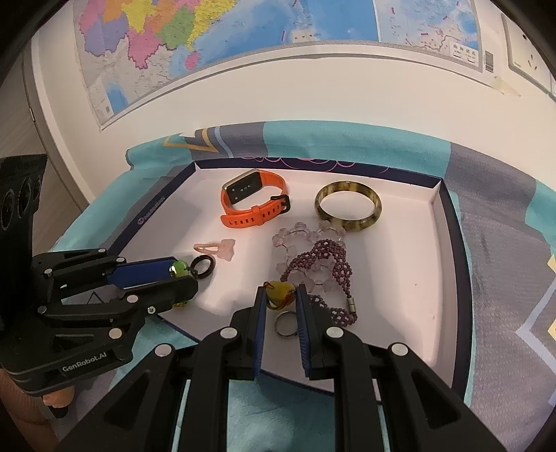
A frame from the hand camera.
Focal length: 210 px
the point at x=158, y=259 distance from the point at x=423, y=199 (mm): 243
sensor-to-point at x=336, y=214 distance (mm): 184
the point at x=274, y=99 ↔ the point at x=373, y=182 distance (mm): 183
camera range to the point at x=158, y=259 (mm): 142
